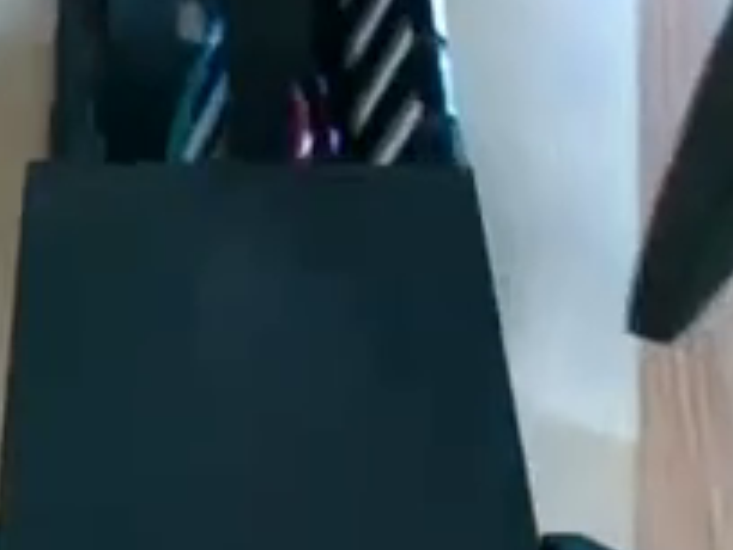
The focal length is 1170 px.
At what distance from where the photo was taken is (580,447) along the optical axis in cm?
19.3

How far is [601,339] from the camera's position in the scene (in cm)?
20.7

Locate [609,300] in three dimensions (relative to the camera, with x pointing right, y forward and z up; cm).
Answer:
(4.1, 21.3, -0.5)

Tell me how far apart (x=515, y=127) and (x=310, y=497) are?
0.455 feet

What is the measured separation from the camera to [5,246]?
0.176 meters

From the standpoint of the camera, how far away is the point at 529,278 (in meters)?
0.208

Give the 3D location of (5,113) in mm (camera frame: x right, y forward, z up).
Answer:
(-59, 189, 26)

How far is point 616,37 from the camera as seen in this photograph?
25.3cm

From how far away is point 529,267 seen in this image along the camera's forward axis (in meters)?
0.210

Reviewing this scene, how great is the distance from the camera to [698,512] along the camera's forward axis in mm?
194

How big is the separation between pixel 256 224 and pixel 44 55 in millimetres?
95

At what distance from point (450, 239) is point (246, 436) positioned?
0.033 metres

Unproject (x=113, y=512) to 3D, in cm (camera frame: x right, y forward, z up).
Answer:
(-2.1, 9.6, -2.0)

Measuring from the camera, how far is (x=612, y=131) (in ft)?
0.778

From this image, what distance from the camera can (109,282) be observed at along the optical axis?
11.2 centimetres
